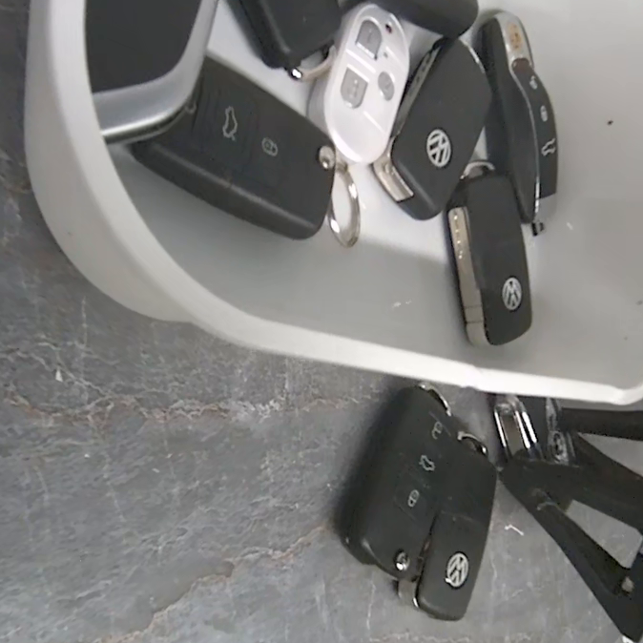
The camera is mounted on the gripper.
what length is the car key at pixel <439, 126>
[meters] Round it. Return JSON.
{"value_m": 0.07}

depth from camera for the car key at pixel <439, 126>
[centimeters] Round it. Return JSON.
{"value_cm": 24}

